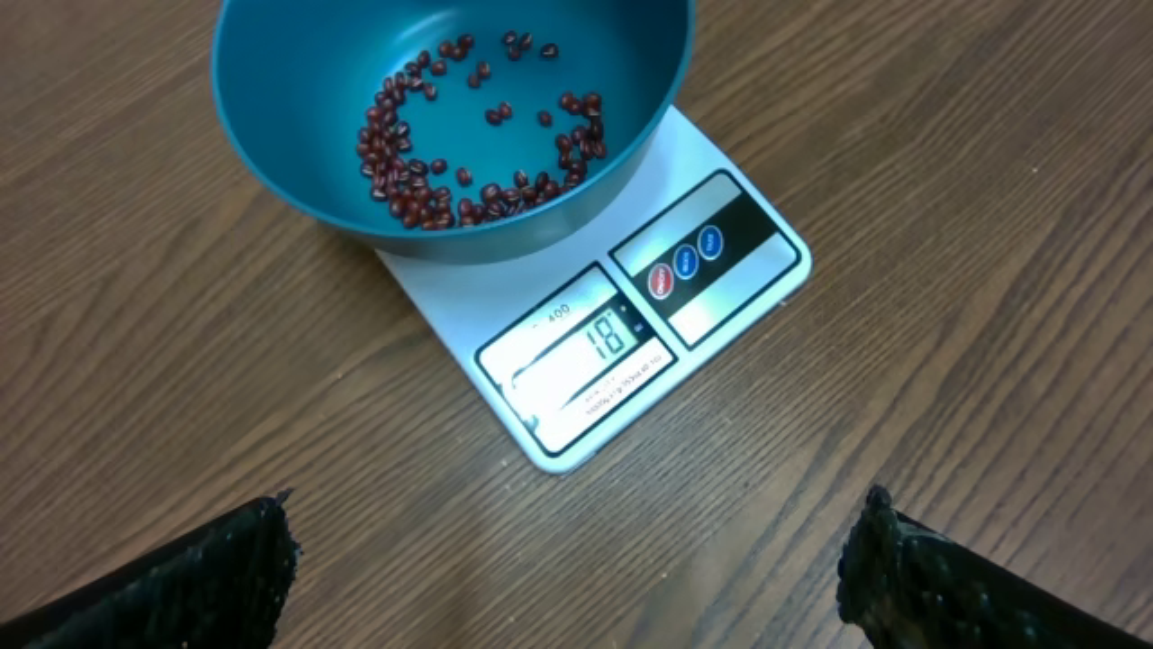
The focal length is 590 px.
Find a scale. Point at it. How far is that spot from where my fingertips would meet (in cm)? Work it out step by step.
Where the fingertips would meet: pixel (572, 533), depth ~ 9.5 cm
Scale: pixel (579, 325), depth ~ 25.0 cm
Forward = object depth - fingertip depth = 25.0 - 9.5 = 15.5 cm
Right of the fingertips ~ 0.1 cm
Down from the fingertips ~ -3.4 cm
Straight-line distance = sqrt(forward**2 + right**2 + down**2) = sqrt(15.5**2 + 0.1**2 + (-3.4)**2) = 15.9 cm
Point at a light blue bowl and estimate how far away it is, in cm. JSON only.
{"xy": [307, 53], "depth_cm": 24.0}
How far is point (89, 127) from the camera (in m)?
0.324
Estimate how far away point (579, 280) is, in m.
0.254
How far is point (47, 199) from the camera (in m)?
0.310
